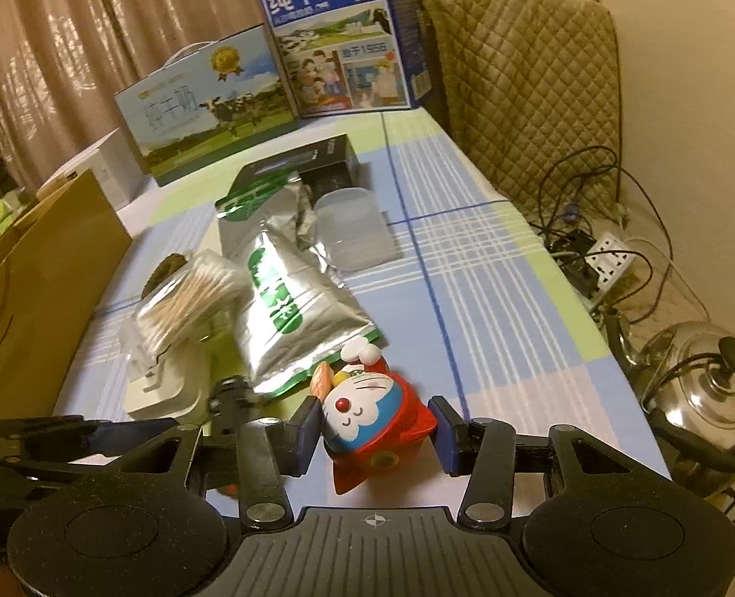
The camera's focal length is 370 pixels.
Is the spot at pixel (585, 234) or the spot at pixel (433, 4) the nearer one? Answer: spot at pixel (433, 4)
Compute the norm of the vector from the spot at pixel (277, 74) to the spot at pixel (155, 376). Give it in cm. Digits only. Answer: 50.3
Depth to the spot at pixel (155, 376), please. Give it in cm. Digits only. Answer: 20.8
